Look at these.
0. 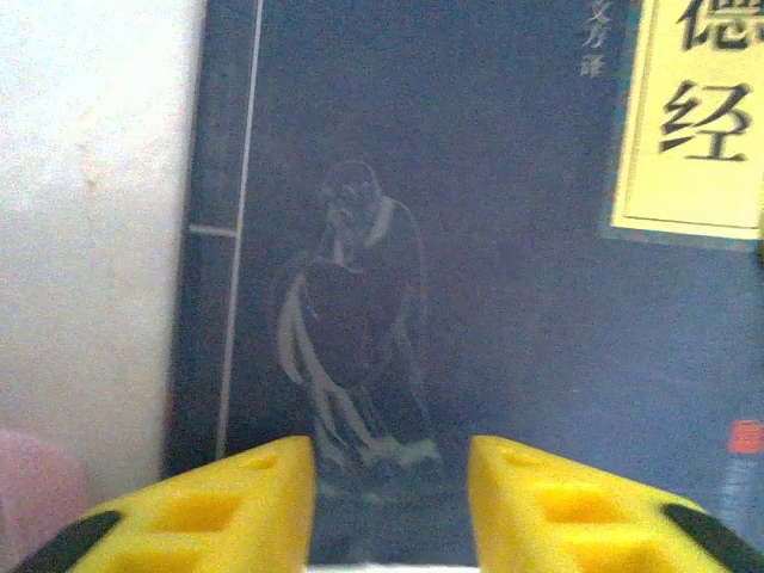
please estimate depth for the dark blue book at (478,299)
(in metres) 0.100 metres
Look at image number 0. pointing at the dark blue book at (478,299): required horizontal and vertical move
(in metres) 0.019 metres to the right / 0.026 metres up
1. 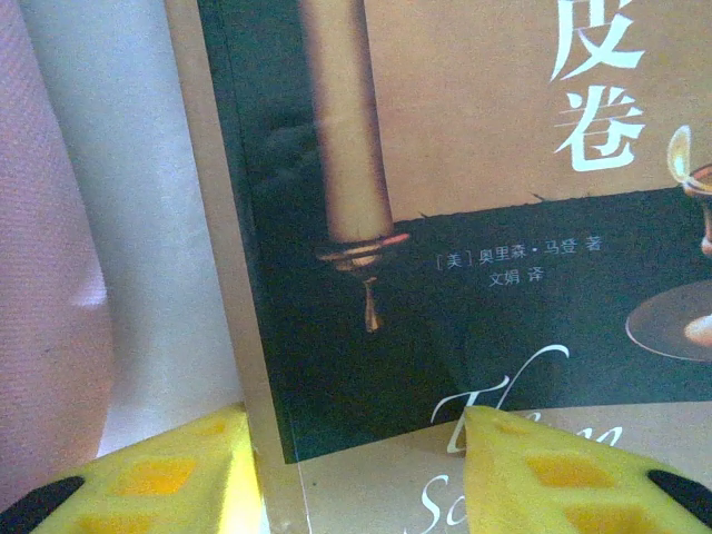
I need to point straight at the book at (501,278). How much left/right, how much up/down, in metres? 0.026 metres to the right / 0.034 metres up
